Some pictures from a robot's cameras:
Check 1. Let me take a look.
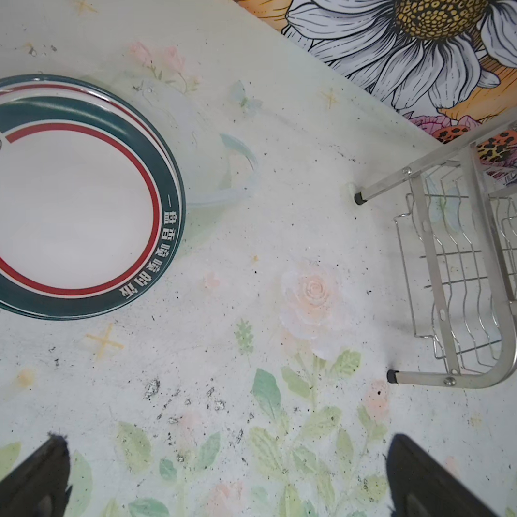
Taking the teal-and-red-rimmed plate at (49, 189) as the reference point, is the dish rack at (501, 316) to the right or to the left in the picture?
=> right
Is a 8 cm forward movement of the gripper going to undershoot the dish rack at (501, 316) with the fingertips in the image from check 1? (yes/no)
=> Yes
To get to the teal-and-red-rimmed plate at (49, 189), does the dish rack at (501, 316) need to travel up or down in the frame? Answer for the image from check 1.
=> up
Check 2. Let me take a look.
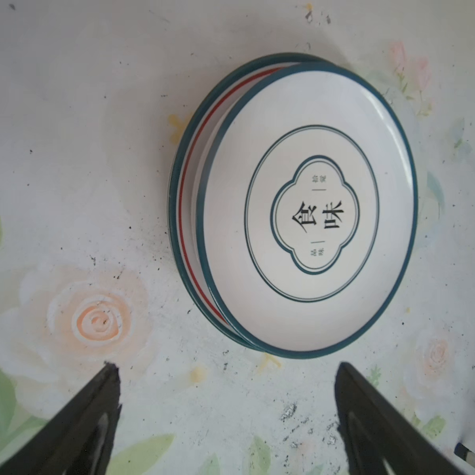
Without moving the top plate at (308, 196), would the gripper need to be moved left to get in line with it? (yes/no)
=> No
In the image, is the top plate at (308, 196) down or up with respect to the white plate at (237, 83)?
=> down
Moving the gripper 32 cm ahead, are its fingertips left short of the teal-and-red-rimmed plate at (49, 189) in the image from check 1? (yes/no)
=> No
